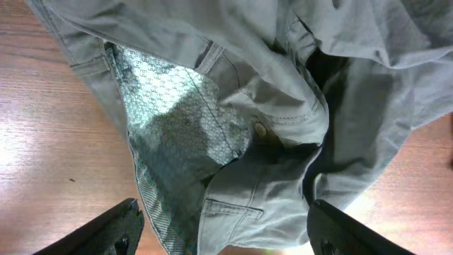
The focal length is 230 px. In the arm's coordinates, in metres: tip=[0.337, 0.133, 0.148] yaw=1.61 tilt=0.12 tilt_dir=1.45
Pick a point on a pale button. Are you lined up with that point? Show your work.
Pale button: pixel (260, 129)
Going straight down, the gripper lands at: (207, 97)
Offset right in the image ≈ 0.049 m
Offset up in the image ≈ -0.027 m
Image right, in the arm's axes = (cos(yaw), sin(yaw)) = (cos(1.61), sin(1.61)) = (-0.039, 0.999)
Image up, in the arm's axes = (-sin(yaw), cos(yaw)) = (-0.999, -0.039)
Move = offset right · image right + offset up · image up = 0.049 · (-0.039, 0.999) + (-0.027) · (-0.999, -0.039) = (0.025, 0.050) m
Goal = tip + move = (0.337, 0.133) + (0.025, 0.050) = (0.362, 0.183) m
Distance to move = √(0.025² + 0.050²) = 0.056 m
Lined up (within 0.02 m)? 0.056 ≥ 0.02, so no
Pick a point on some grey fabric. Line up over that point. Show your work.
Grey fabric: pixel (321, 70)
Going straight down, the gripper lands at: (207, 97)
Offset right in the image ≈ 0.104 m
Offset up in the image ≈ 0.028 m
Image right, in the arm's axes = (cos(yaw), sin(yaw)) = (cos(1.61), sin(1.61)) = (-0.039, 0.999)
Image up, in the arm's axes = (-sin(yaw), cos(yaw)) = (-0.999, -0.039)
Move = offset right · image right + offset up · image up = 0.104 · (-0.039, 0.999) + 0.028 · (-0.999, -0.039) = (-0.032, 0.103) m
Goal = tip + move = (0.337, 0.133) + (-0.032, 0.103) = (0.305, 0.236) m
Distance to move = √((-0.032)² + 0.103²) = 0.108 m
Lined up before moving (within 0.02 m)? 0.108 ≥ 0.02, so no
